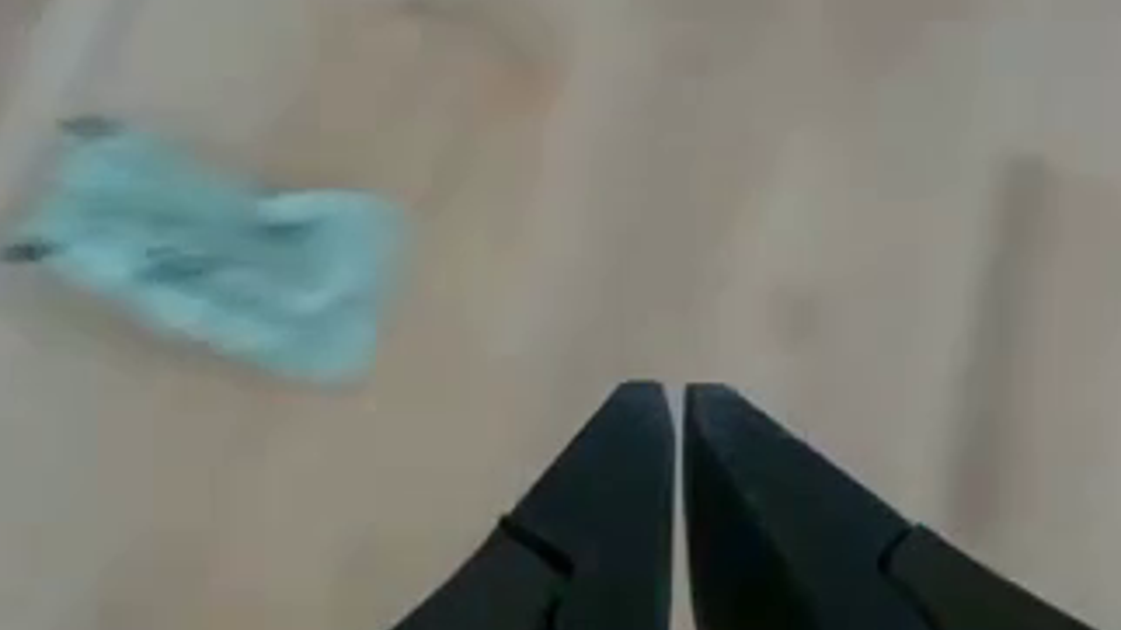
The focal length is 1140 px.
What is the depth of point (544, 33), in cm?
21.4
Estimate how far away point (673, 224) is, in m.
0.209
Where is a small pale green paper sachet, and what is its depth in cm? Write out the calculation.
Position in the image: (255, 273)
Edge pixels: (37, 203), (385, 302)
Size in pixels = sqrt((385 - 37)^2 + (302 - 203)^2) = 362 px
True size: about 5.9 cm
Distance = focal length * true size / size in pixels = 1140 * 5.9 / 362 = 18.6 cm
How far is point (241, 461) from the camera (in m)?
0.184
